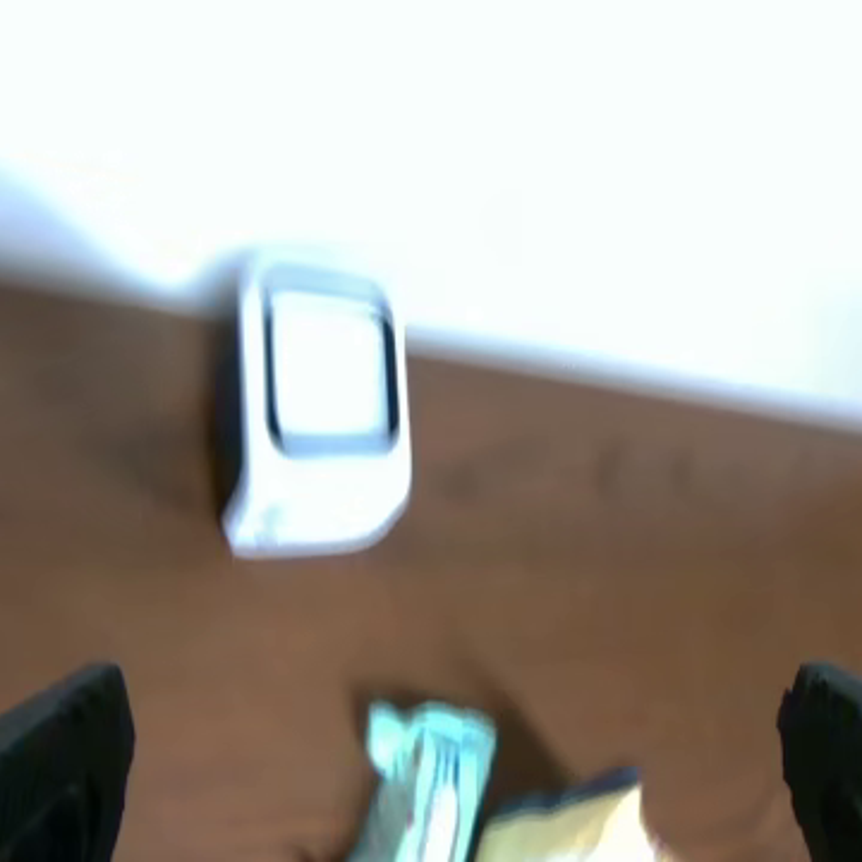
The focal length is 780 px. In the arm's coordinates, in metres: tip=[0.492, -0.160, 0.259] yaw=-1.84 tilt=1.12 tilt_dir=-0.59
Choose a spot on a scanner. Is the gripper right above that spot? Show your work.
Scanner: pixel (317, 403)
Where the gripper would land: (55, 846)
Error right in the image ≈ 0.052 m
Error up in the image ≈ 0.175 m
Image right, in the arm's axes = (cos(yaw), sin(yaw)) = (cos(-1.84), sin(-1.84)) = (-0.266, -0.964)
Image up, in the arm's axes = (-sin(yaw), cos(yaw)) = (0.964, -0.266)
Move = error right × image right + error up × image up = 0.052 × (-0.266, -0.964) + 0.175 × (0.964, -0.266) = (0.155, -0.097) m
New position = tip + move = (0.492, -0.160) + (0.155, -0.097) = (0.647, -0.257) m
Distance to move = √(0.155² + (-0.097)²) = 0.183 m
Lined up (within 0.02 m)? 0.183 ≥ 0.02, so no
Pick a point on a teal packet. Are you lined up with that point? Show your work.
Teal packet: pixel (429, 779)
Where the gripper would land: (55, 846)
Error right in the image ≈ 0.139 m
Error up in the image ≈ 0.031 m
Image right, in the arm's axes = (cos(yaw), sin(yaw)) = (cos(-1.84), sin(-1.84)) = (-0.266, -0.964)
Image up, in the arm's axes = (-sin(yaw), cos(yaw)) = (0.964, -0.266)
Move = error right × image right + error up × image up = 0.139 × (-0.266, -0.964) + 0.031 × (0.964, -0.266) = (-0.007, -0.142) m
New position = tip + move = (0.492, -0.160) + (-0.007, -0.142) = (0.485, -0.302) m
Distance to move = √((-0.007)² + (-0.142)²) = 0.142 m
Lined up (within 0.02 m)? 0.142 ≥ 0.02, so no
